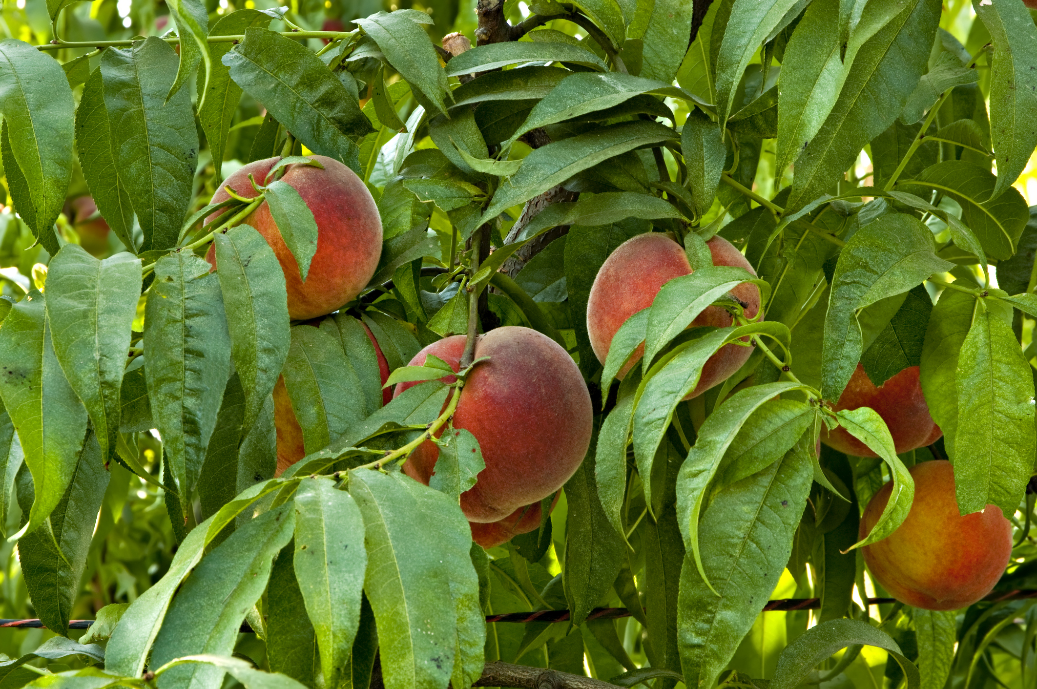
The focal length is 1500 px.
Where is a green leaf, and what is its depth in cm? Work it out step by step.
Pixel: (186, 360)
Edges: (184, 254), (186, 508)
Size in pixels = sqrt((186 - 184)^2 + (508 - 254)^2) = 254 px
Actual size: about 9.2 cm
Depth = focal length * actual size / size in pixels = 1500 * 9.2 / 254 = 54.3 cm
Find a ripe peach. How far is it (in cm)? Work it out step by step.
Pixel: (513, 419)
Edges: (501, 519), (522, 328)
Size in pixels = sqrt((522 - 501)^2 + (519 - 328)^2) = 192 px
Actual size: about 7.8 cm
Depth = focal length * actual size / size in pixels = 1500 * 7.8 / 192 = 60.9 cm
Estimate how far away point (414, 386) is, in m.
0.60
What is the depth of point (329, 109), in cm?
66.5
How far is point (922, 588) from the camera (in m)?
0.77
